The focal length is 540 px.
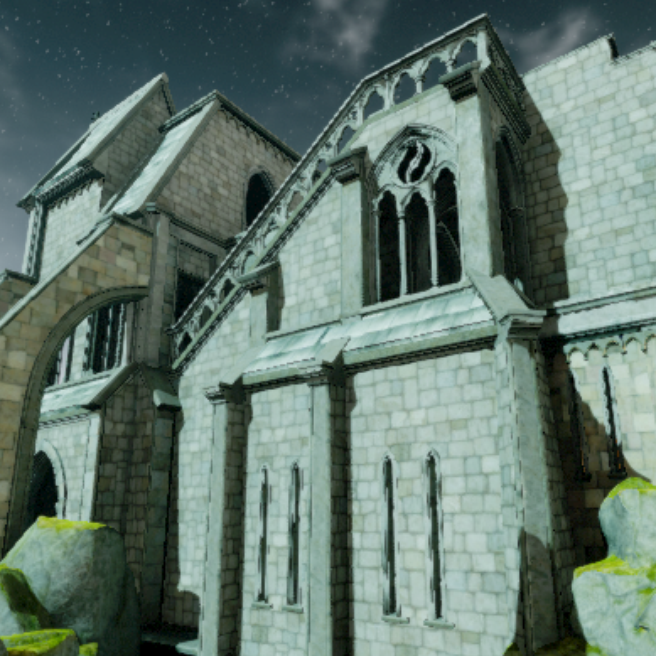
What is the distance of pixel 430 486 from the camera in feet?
32.2

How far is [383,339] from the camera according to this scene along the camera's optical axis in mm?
11156

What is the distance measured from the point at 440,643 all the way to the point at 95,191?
2031 cm

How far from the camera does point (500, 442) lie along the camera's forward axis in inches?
357

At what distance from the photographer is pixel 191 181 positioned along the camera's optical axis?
2093 centimetres

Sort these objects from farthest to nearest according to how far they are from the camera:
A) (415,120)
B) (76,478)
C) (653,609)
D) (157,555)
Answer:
(76,478)
(157,555)
(415,120)
(653,609)

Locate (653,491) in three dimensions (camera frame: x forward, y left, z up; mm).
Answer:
(7793, -5115, -2564)

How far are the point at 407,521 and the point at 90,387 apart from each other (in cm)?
1258

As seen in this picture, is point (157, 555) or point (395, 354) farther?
point (157, 555)

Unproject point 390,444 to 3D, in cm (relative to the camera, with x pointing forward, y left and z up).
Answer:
(1054, -127, -234)

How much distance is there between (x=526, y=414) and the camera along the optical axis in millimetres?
8774

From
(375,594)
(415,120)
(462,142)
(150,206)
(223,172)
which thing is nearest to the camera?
(375,594)

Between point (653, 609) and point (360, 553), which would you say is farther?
point (360, 553)

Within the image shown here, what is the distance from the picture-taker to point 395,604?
32.1ft

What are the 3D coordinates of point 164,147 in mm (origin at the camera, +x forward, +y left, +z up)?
(23346, 6439, 7145)

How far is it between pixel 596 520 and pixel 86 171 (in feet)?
69.0

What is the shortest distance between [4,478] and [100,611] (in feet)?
13.5

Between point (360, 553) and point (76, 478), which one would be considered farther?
point (76, 478)

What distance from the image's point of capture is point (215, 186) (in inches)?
858

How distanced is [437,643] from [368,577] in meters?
1.78

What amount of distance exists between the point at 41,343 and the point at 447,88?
12102 millimetres

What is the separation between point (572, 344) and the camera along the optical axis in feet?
38.8

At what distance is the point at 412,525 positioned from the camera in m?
9.76
